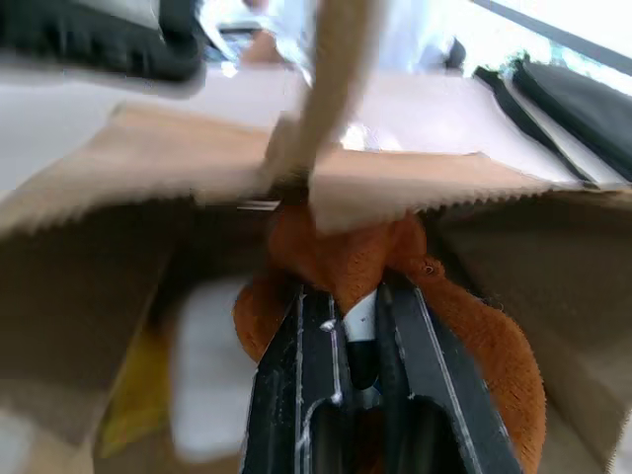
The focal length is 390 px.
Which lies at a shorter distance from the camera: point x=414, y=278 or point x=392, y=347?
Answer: Between point x=414, y=278 and point x=392, y=347, the one more in the foreground is point x=392, y=347.
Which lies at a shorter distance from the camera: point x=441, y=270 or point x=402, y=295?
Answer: Between point x=441, y=270 and point x=402, y=295, the one more in the foreground is point x=402, y=295.
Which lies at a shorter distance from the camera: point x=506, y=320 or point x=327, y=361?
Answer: Between point x=506, y=320 and point x=327, y=361, the one more in the foreground is point x=327, y=361.
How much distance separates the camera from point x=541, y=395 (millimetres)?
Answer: In camera coordinates, point x=541, y=395 has a depth of 82 millimetres.
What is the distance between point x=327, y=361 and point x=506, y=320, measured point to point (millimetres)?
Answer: The vector from point x=327, y=361 to point x=506, y=320 has a length of 48 millimetres.
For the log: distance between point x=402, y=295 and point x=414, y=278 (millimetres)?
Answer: The vector from point x=402, y=295 to point x=414, y=278 has a length of 14 millimetres.
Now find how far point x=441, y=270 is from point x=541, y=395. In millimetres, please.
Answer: Straight-line distance, point x=541, y=395 to point x=441, y=270: 33 millimetres.
